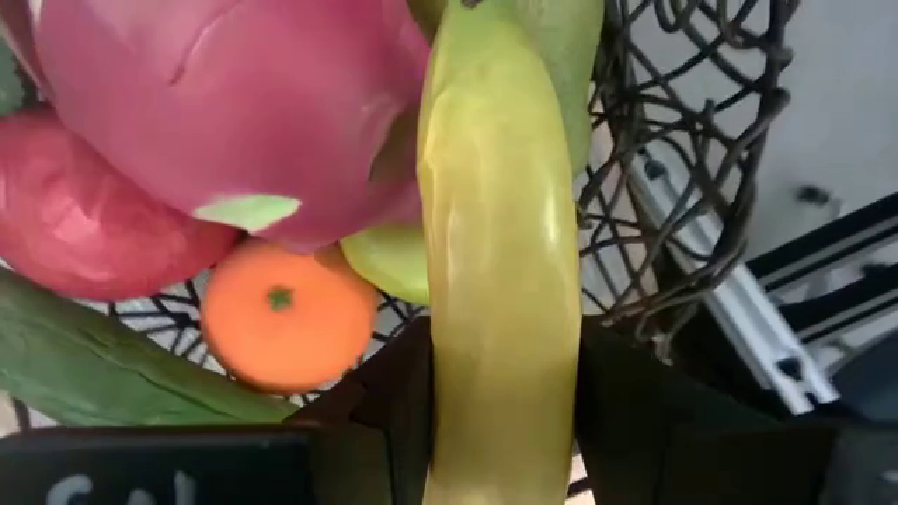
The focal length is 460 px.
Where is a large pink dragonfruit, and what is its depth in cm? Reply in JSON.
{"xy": [240, 104], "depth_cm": 10.3}
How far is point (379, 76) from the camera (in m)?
0.111
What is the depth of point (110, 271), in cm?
15.8
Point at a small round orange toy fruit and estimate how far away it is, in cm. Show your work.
Position in the image: (285, 314)
Edges: (201, 312), (373, 325)
Span in pixels = √((373 − 201)² + (325 − 312)²) = 172 px
Actual span ≈ 7.0 cm
Distance from the camera = focal length × actual span ÷ span in pixels = 460 × 7.0 ÷ 172 = 18.7 cm
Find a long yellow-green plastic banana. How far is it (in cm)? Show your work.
Position in the image: (501, 267)
Edges: (427, 253), (577, 251)
Span in pixels = √((577 − 427)² + (253 − 251)²) = 150 px
Actual span ≈ 2.8 cm
Distance from the camera = focal length × actual span ÷ span in pixels = 460 × 2.8 ÷ 150 = 8.6 cm
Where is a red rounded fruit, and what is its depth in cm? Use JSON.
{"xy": [97, 223], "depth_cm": 15.1}
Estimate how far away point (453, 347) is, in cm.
8.6
